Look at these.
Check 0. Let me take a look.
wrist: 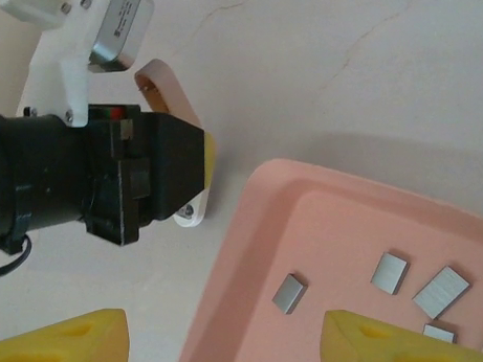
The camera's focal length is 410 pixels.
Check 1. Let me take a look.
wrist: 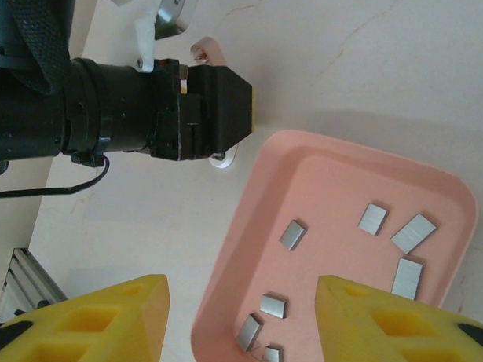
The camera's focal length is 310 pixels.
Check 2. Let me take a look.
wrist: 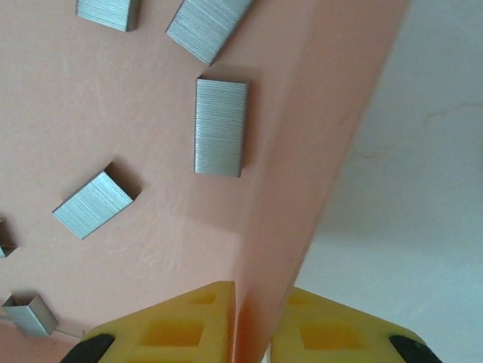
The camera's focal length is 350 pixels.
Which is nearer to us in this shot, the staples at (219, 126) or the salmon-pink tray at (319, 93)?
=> I'd say the salmon-pink tray.
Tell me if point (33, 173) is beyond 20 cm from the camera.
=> no
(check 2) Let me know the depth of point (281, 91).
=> That's 8.3 cm.
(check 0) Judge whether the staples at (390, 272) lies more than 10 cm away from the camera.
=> yes
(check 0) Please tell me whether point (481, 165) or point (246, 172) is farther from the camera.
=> Point (246, 172) is farther.
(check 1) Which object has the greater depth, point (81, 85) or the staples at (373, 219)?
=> The staples at (373, 219), I'd say.
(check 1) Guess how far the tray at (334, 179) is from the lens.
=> 22.4 cm or so.
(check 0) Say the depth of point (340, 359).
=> Looks like 8.1 cm.
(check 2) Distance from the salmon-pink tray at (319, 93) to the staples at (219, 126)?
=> Around 3.0 cm, point to point.
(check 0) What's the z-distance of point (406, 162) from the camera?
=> 22.3 cm, roughly.
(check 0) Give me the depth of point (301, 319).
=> Maybe 23.6 cm.
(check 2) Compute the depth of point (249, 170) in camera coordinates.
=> Somewhere near 9.5 cm.
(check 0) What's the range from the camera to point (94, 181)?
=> Looks like 19.8 cm.
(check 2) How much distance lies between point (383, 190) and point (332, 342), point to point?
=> That's roughly 4.5 cm.
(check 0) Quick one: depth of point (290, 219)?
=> Looks like 25.7 cm.
